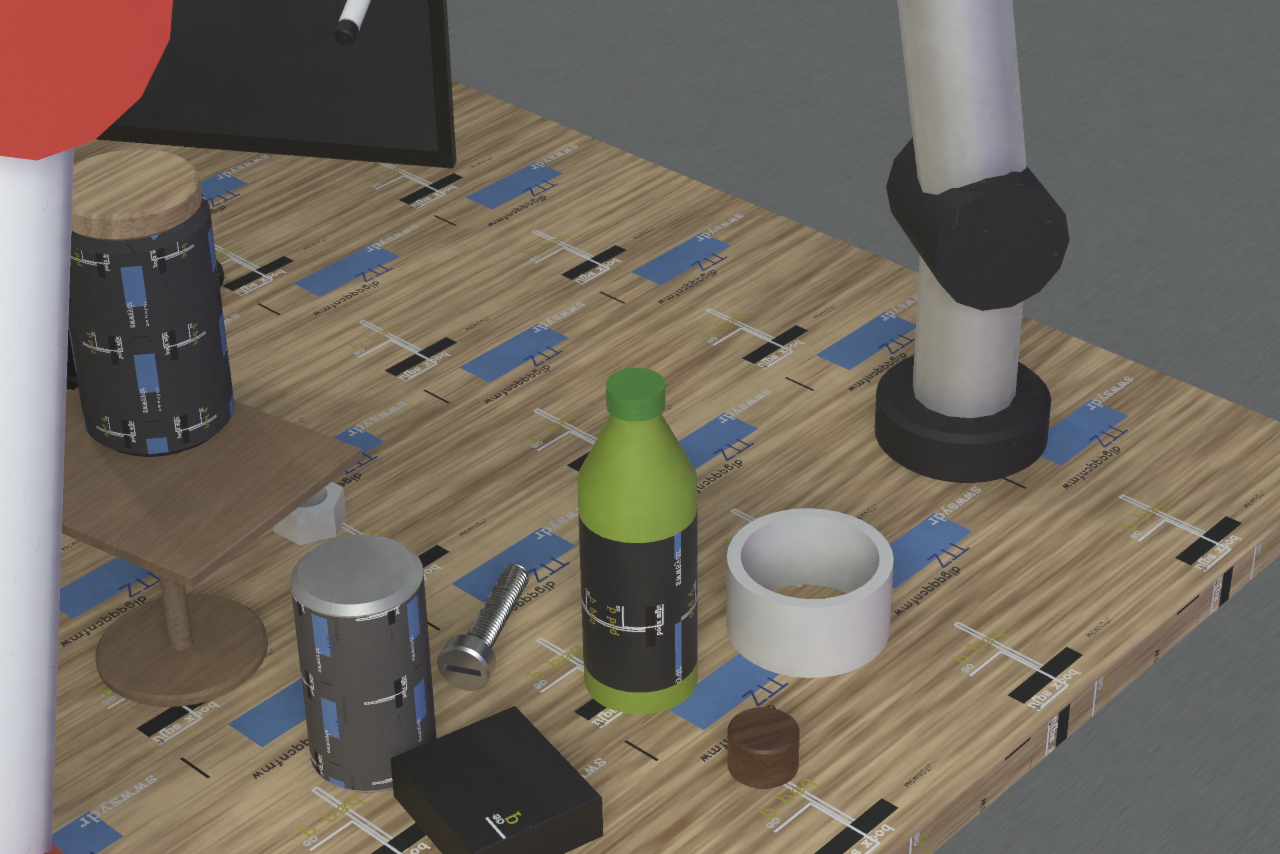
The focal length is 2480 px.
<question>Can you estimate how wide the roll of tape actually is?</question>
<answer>0.3 ft.</answer>
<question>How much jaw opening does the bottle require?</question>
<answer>0.2 ft.</answer>
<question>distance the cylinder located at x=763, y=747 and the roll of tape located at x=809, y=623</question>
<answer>0.3 ft.</answer>
